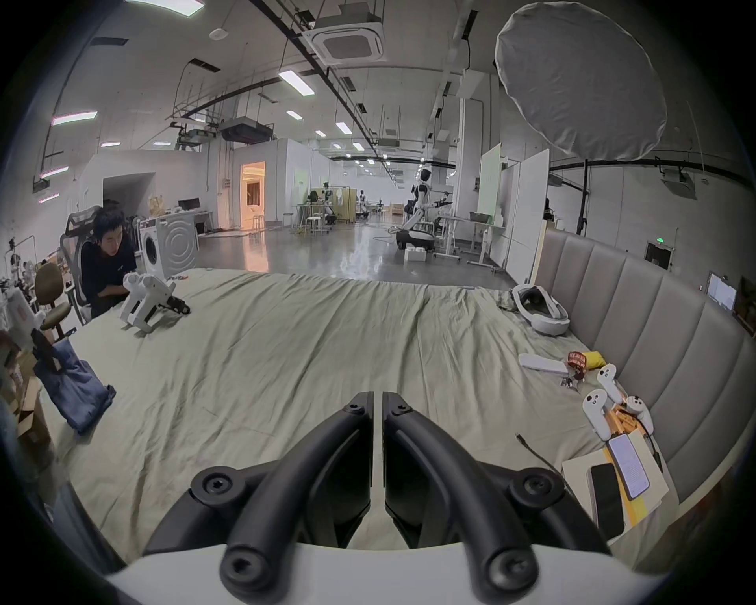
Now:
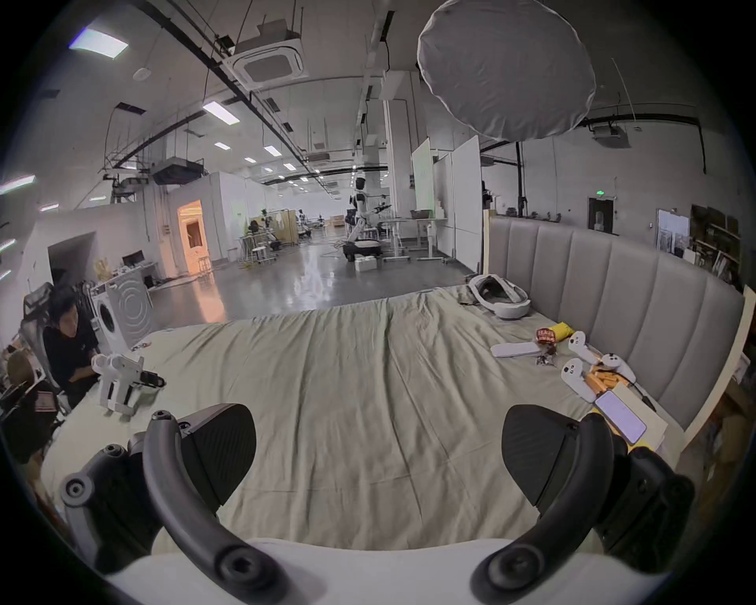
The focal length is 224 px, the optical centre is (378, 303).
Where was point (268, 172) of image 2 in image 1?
[336, 148]
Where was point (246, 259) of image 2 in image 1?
[300, 226]
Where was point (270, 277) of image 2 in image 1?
[319, 248]
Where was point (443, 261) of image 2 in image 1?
[492, 270]
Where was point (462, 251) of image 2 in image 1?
[513, 263]
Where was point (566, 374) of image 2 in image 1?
[588, 403]
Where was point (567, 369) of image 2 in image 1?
[590, 398]
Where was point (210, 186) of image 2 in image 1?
[277, 151]
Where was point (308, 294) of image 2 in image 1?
[353, 270]
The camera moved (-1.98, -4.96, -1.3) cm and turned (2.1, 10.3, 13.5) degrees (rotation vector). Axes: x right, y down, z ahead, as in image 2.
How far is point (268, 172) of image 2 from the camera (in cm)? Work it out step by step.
Match in image 1: (336, 148)
Lens distortion: too large to triangulate
Depth by eye ≈ 603.2 cm
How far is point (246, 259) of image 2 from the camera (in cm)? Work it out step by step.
Match in image 1: (300, 226)
Lens distortion: too large to triangulate
Depth by eye ≈ 543.0 cm
